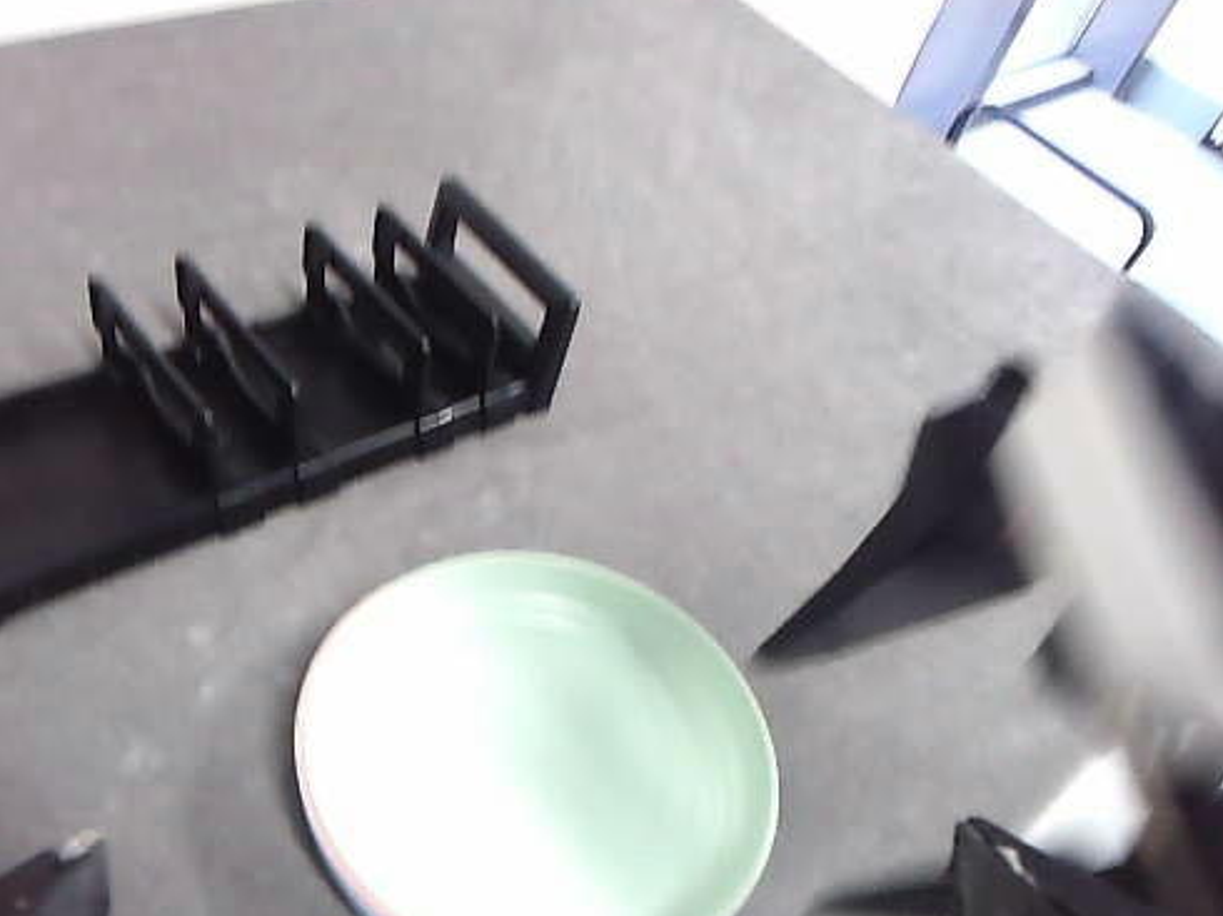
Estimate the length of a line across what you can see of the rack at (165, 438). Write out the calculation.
True size ~ 13.4 cm
Opposite edges: (88, 281), (194, 542)
Apparent size = sqrt((194 - 88)**2 + (542 - 281)**2) = 282 px
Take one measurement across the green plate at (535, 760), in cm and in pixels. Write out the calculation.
True size ~ 21.4 cm
Opposite edges: (295, 776), (777, 776)
Apparent size = 777 - 295 = 482 px
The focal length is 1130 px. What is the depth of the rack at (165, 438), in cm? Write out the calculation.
Depth = focal length * true size / apparent size = 1130 * 13.4 / 282 = 53.7 cm
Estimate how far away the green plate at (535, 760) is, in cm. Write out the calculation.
Depth = focal length * true size / apparent size = 1130 * 21.4 / 482 = 50.2 cm
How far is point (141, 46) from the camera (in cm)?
80.2
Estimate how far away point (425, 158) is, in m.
0.80
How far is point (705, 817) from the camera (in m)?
0.52
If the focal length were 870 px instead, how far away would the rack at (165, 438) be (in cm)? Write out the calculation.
Depth = focal length * true size / apparent size = 870 * 13.4 / 282 = 41.3 cm
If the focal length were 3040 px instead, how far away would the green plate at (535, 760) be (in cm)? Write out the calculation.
Depth = focal length * true size / apparent size = 3040 * 21.4 / 482 = 135.0 cm
